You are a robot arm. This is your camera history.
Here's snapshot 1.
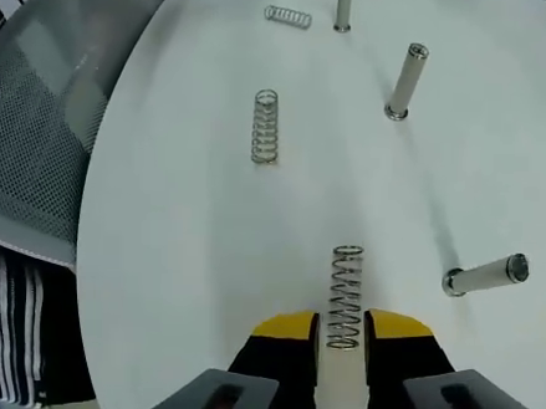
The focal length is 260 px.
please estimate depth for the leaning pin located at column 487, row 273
80 millimetres
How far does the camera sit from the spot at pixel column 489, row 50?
177 millimetres
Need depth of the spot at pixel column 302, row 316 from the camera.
102 millimetres
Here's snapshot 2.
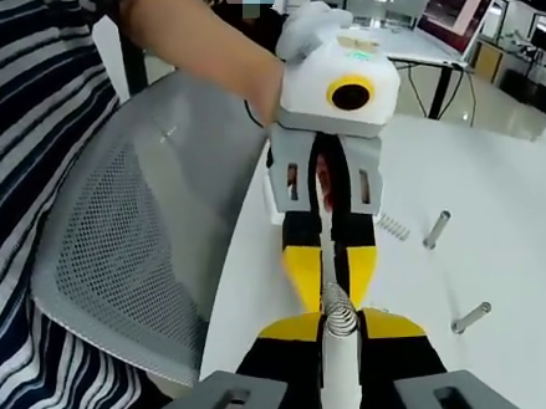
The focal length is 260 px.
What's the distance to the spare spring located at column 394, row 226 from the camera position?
302 millimetres
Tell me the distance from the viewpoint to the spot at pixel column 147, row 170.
266 millimetres
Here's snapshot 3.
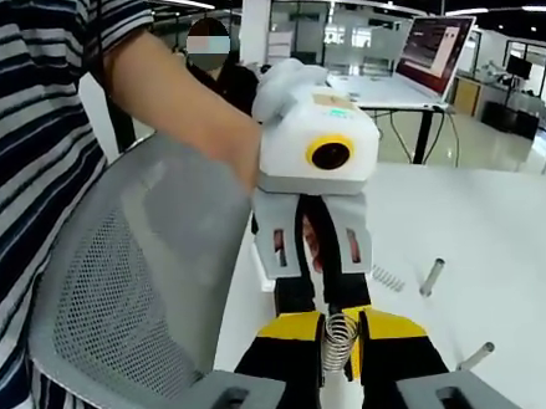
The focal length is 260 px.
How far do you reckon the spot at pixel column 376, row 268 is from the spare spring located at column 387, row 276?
20 millimetres
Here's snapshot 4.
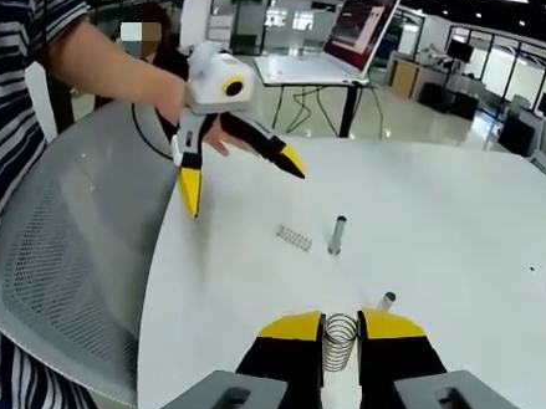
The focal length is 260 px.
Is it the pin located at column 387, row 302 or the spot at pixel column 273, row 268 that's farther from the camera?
The spot at pixel column 273, row 268
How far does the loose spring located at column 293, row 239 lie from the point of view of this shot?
354 millimetres
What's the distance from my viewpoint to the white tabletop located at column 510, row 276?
278 millimetres
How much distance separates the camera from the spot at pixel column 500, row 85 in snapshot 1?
157 millimetres
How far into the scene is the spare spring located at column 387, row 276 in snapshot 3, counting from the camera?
303 millimetres
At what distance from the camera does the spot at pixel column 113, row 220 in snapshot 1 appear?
163 millimetres
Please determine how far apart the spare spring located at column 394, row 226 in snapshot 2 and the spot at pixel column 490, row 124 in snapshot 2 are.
3162 millimetres
